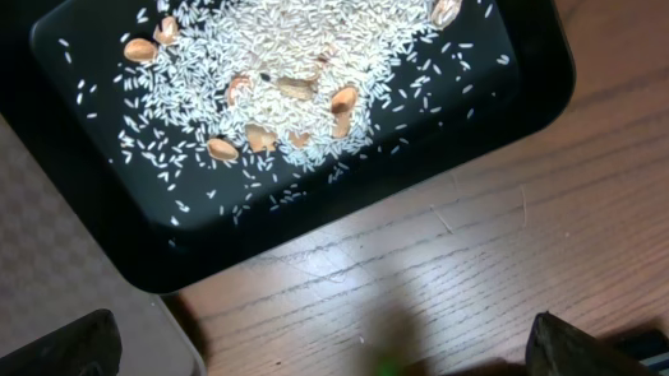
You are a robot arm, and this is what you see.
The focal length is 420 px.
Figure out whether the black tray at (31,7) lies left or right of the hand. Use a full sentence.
To line up with the black tray at (31,7), the gripper must shift left.
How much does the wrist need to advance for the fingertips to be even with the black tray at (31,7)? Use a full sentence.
Moving straight along its axis, the tool tip reaches the level of the black tray at (31,7) after 17.8 centimetres.
